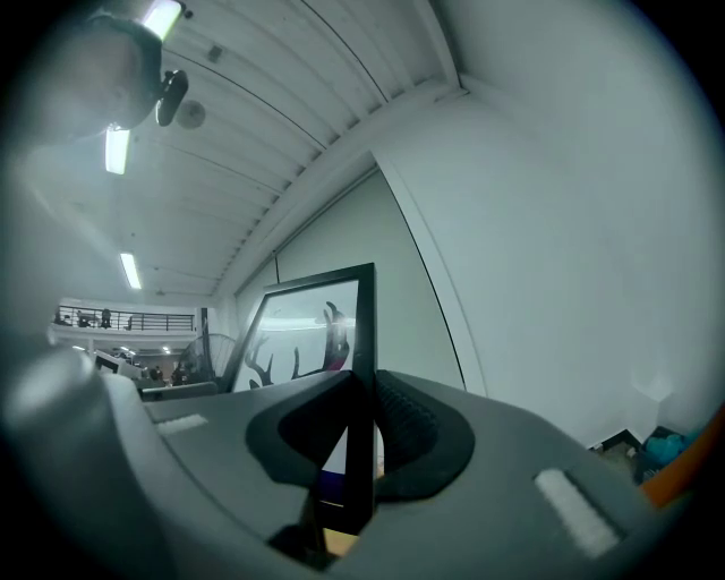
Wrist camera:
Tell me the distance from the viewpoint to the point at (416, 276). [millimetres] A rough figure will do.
1135 millimetres or so.
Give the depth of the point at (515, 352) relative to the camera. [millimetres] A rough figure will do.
The point at (515, 352) sits about 633 millimetres away.
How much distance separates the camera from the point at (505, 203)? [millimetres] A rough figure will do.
The camera is 694 millimetres from the point at (505, 203).
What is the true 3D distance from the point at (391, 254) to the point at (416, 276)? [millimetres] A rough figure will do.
Roughly 263 millimetres in a straight line.
